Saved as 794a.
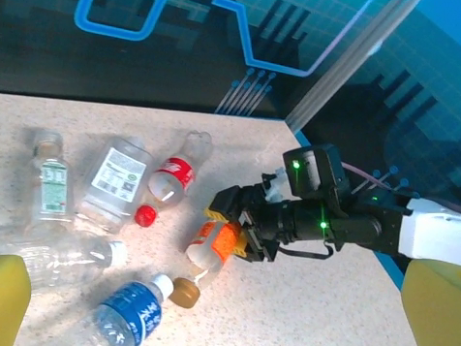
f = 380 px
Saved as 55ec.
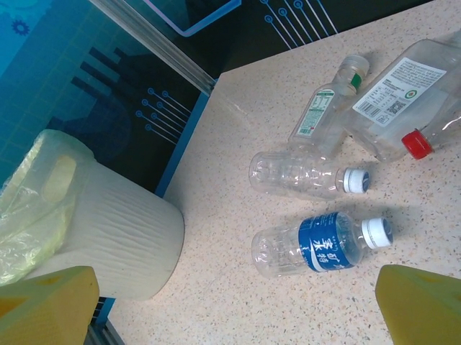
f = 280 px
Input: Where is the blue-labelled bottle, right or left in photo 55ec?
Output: right
